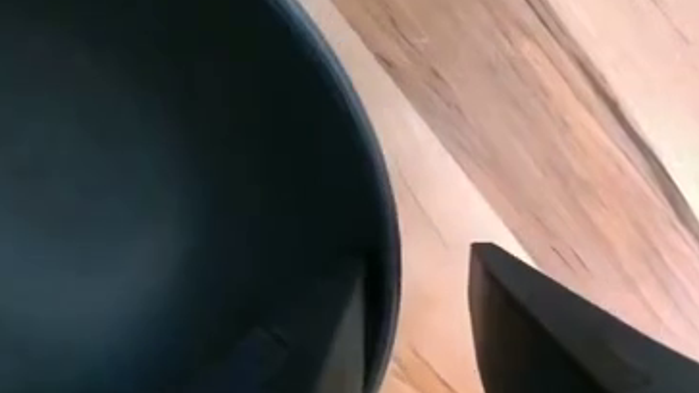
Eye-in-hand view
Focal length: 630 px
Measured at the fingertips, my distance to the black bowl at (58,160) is 9.0 centimetres.
